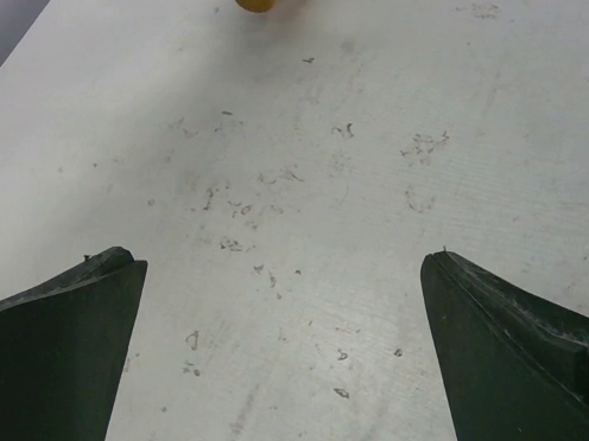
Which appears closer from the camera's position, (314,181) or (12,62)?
(314,181)

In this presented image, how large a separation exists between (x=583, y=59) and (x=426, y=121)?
12.3 centimetres

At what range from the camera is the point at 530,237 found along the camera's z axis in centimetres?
34.0

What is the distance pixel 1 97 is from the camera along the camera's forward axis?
0.64 m

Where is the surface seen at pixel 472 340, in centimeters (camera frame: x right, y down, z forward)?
(3.8, 2.6, 11.3)

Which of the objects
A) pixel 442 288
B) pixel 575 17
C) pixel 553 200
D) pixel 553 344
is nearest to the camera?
pixel 553 344

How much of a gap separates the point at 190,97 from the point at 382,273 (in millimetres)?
276

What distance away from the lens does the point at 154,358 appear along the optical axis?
1.305ft

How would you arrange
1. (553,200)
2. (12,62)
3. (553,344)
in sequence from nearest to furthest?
(553,344)
(553,200)
(12,62)

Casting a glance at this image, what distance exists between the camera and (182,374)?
384 millimetres

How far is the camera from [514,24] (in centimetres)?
41.7

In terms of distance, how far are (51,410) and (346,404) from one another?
0.866ft

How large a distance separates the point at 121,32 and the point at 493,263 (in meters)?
0.50

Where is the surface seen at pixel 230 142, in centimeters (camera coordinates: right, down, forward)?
(-5.8, -7.1, 46.8)

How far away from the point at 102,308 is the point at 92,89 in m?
0.52

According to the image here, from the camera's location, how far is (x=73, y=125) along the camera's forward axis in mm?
562

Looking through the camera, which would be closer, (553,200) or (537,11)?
(553,200)

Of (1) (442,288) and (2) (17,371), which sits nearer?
(2) (17,371)

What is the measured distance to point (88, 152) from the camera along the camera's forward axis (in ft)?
1.74

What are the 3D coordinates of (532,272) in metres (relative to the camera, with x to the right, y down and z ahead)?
(0.152, 0.033, 0.330)

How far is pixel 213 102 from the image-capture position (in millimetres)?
500

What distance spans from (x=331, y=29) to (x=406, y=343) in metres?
0.31

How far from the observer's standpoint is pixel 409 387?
1.070ft
